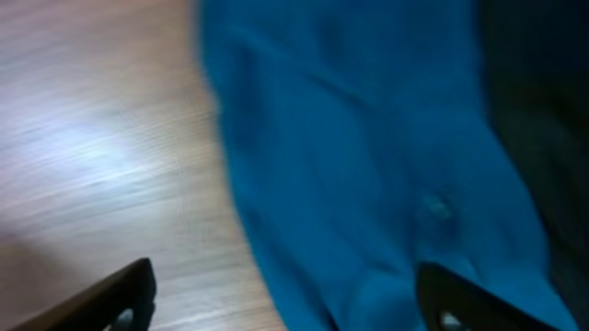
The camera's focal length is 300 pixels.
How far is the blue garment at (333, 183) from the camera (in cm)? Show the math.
Actual size ≈ 18.1 cm
Edge pixels: (239, 214), (492, 132)
Size in pixels = √((492 − 239)² + (214 − 132)²) = 266 px
Distance from the camera = focal length × actual size ÷ size in pixels = 300 × 18.1 ÷ 266 = 20.4 cm
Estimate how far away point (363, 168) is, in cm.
20.6
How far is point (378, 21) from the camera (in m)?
0.20
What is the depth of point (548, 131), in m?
0.18
